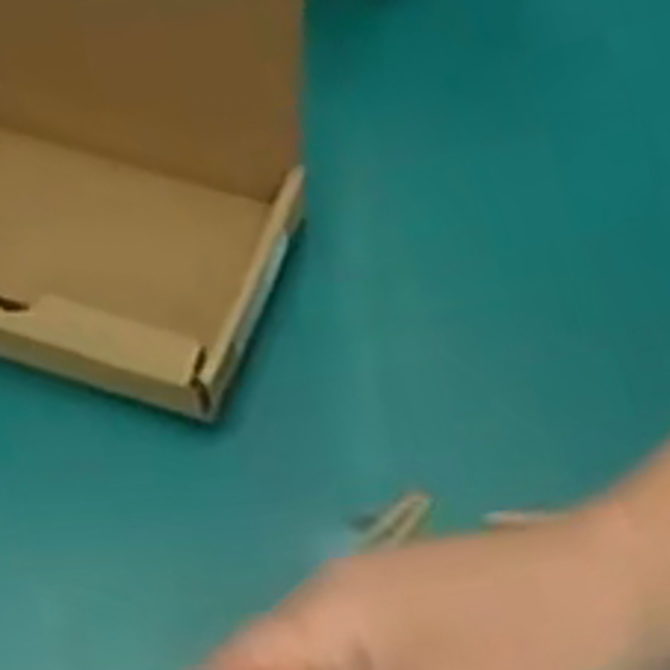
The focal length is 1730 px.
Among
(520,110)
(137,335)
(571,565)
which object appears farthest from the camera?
(520,110)

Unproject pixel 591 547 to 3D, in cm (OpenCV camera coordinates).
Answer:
(5.5, 4.6, 38.2)

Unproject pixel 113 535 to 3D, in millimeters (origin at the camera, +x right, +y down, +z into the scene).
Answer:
(-63, 57, 494)

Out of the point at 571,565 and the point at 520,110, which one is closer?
the point at 571,565

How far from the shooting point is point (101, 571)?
1.610ft

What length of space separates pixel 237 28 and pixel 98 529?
148 mm

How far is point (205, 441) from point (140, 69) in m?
0.113

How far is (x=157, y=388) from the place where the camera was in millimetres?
491

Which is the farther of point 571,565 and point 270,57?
point 270,57

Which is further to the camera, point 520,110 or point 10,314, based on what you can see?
point 520,110

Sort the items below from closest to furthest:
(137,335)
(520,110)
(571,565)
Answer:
1. (571,565)
2. (137,335)
3. (520,110)

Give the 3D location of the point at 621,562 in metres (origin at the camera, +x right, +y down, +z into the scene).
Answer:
(0.062, 0.049, 0.381)

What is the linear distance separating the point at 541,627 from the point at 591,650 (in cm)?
1.2

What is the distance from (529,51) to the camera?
66.3 centimetres

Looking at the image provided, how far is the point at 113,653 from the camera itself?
0.483m

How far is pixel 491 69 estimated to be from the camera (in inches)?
25.74

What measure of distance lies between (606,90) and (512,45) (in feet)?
0.147

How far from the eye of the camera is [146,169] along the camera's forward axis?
546 mm

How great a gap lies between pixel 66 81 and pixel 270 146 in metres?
0.068

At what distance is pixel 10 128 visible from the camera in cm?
55.1

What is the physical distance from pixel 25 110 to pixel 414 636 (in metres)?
0.244

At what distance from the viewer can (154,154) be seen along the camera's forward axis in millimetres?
541

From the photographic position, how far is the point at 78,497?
0.498 meters
